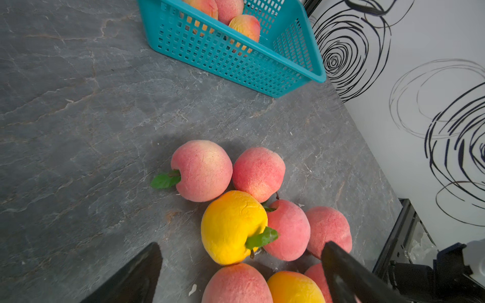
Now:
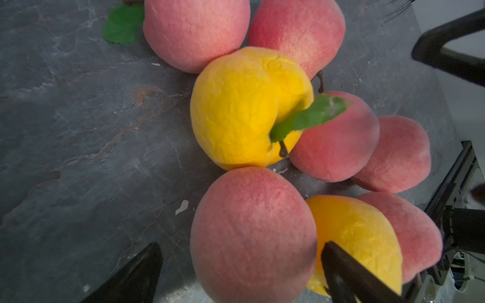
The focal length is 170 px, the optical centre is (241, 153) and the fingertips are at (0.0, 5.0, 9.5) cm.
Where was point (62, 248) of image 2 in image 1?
out of view
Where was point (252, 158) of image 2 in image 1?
[235, 260]
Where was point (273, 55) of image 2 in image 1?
[244, 204]
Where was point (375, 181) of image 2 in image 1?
[320, 254]
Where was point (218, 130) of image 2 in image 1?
[218, 248]
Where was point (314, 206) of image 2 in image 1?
[275, 281]
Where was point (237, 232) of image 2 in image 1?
out of view
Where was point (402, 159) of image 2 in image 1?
[331, 240]
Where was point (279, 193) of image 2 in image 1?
[249, 284]
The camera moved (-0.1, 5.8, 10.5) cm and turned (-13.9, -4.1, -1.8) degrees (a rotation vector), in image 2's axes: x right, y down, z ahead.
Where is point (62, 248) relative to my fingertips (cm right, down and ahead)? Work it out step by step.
Match in image 1: out of view, so can't triangulate
Estimated depth ≈ 9.6 cm
Right of the camera ≈ -10.2 cm
Down from the camera ≈ 5.1 cm
Offset = (right, down, depth) − fingertips = (-10.2, 5.1, 9.6) − (0.0, 5.0, 9.5) = (-10.2, 0.1, 0.1) cm
Between the fingers? no
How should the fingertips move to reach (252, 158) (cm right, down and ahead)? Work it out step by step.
Match in image 1: (235, 260)
Lens distortion: small, but non-square pixels can throw off triangulation
Estimated depth ≈ 9.7 cm
Right of the camera = (x − centre x) × depth ÷ focal length = (252 − 241) × 9.7 ÷ 170 = 0.6 cm
Down from the camera = (y − centre y) × depth ÷ focal length = (158 − 153) × 9.7 ÷ 170 = 0.3 cm
Offset = (right, down, depth) − fingertips = (0.6, 0.3, 9.7) − (0.0, 5.0, 9.5) = (0.6, -4.7, 0.2) cm
Between the fingers? no
